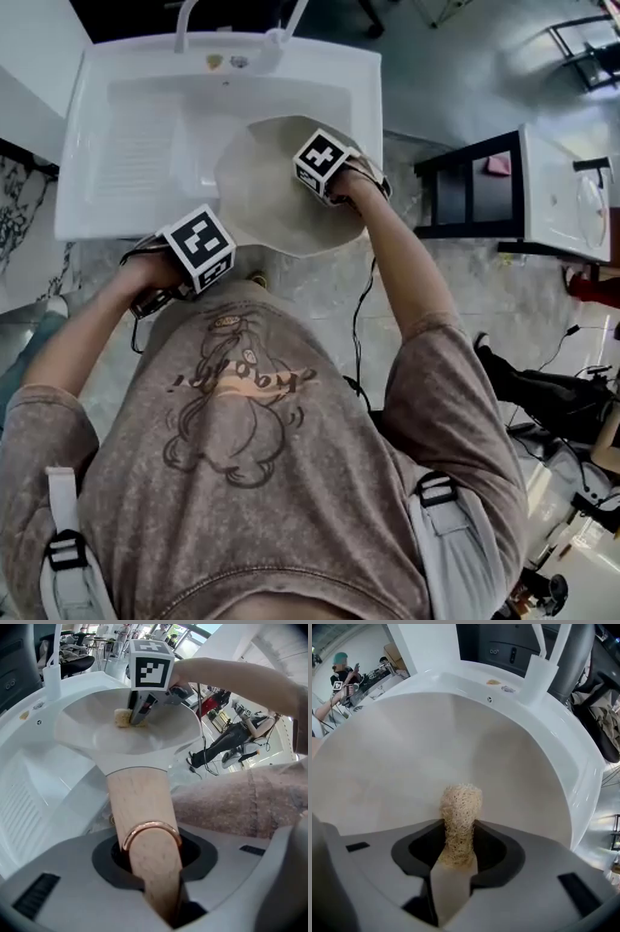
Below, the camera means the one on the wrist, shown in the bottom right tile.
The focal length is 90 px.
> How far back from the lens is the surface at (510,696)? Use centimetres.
17.0 centimetres.
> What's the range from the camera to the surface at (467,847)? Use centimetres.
8.9 centimetres.
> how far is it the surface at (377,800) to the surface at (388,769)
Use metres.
0.055 metres.
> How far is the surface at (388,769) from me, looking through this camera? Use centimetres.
11.9 centimetres.
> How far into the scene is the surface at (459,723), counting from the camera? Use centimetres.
12.6 centimetres.
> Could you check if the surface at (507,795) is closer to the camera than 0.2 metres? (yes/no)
Yes.
